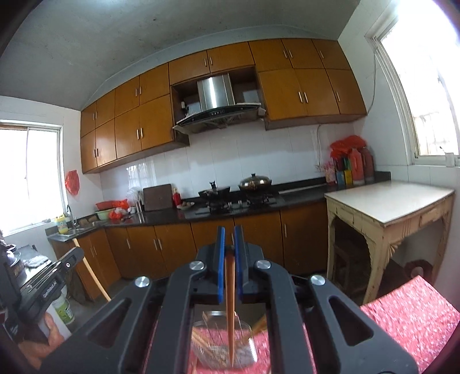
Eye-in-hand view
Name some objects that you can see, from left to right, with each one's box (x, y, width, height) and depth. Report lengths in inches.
1. green plastic bowl: [96, 208, 19, 12], 73.0 in
2. red plastic bag: [109, 210, 14, 10], 72.5 in
3. red plastic bag: [113, 199, 16, 12], 78.7 in
4. brown cutting board: [143, 184, 31, 27], 77.7 in
5. red bottle: [172, 188, 10, 19], 75.4 in
6. stainless steel range hood: [173, 73, 92, 62], 55.3 in
7. gas stove: [190, 193, 94, 23], 60.5 in
8. wok with lid: [239, 173, 33, 19], 59.3 in
9. red plastic bag: [330, 135, 37, 24], 60.7 in
10. wooden stool: [332, 240, 39, 57], 33.8 in
11. red bottle: [349, 148, 16, 38], 52.3 in
12. red bottle: [360, 147, 14, 36], 52.4 in

